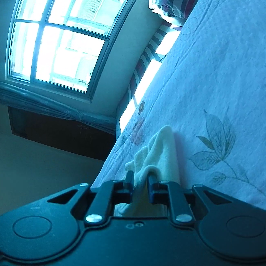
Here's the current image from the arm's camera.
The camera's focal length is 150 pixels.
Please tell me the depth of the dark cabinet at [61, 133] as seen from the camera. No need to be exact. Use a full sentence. The dark cabinet at [61, 133] appears at a camera distance of 2.3 metres.
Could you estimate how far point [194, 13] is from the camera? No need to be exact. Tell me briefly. The scene depth at point [194, 13] is 0.2 metres.
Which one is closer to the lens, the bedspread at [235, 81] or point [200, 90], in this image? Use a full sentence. In the comparison between the bedspread at [235, 81] and point [200, 90], the closer to the camera is the bedspread at [235, 81].
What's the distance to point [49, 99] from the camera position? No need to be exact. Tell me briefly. Looking through the camera, point [49, 99] is about 1.8 metres away.
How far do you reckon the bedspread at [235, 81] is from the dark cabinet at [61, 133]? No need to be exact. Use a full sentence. As the crow flies, the bedspread at [235, 81] to the dark cabinet at [61, 133] is 2.6 metres.
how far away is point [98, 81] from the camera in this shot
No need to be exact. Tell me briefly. Looking through the camera, point [98, 81] is about 1.8 metres away.
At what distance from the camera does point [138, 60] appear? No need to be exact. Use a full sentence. From the viewpoint of this photo, point [138, 60] is 1.6 metres away.
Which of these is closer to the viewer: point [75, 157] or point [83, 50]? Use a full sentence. The nearer to the camera, of point [75, 157] and point [83, 50], is point [83, 50].
